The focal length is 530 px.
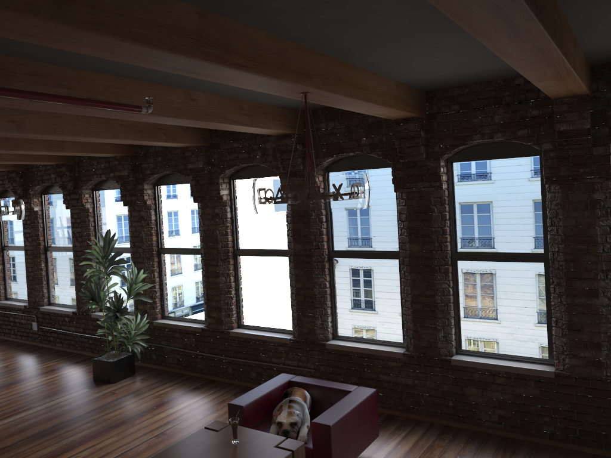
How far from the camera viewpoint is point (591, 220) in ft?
15.1

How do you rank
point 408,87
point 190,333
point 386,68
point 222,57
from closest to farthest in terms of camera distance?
point 222,57, point 386,68, point 408,87, point 190,333

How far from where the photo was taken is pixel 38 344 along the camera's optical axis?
369 inches

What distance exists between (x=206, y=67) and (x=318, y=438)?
3.04m

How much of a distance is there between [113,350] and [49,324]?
1.74m

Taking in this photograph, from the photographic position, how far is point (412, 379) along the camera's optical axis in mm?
5576

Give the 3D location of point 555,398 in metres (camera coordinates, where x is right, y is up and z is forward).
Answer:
(2.28, -1.77, 4.82)

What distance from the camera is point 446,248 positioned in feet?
17.6

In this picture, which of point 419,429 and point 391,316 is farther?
point 391,316

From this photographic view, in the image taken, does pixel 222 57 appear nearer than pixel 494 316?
Yes

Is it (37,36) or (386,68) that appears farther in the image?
(386,68)

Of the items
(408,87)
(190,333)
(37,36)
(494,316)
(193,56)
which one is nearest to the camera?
(37,36)

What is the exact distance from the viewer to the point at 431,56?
390 centimetres

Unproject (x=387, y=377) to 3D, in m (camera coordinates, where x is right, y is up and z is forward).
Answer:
(0.89, -1.88, 5.73)

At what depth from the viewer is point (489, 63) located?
4224mm

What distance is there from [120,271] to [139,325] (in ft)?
3.06

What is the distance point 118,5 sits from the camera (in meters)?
2.22

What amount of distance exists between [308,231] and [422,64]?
104 inches

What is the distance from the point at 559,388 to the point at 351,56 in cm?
353

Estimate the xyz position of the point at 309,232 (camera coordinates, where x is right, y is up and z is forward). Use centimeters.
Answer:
(5, -33, 619)

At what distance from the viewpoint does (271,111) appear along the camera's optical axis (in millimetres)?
5579

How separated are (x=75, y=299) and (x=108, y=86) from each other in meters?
6.23

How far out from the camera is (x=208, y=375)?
718cm
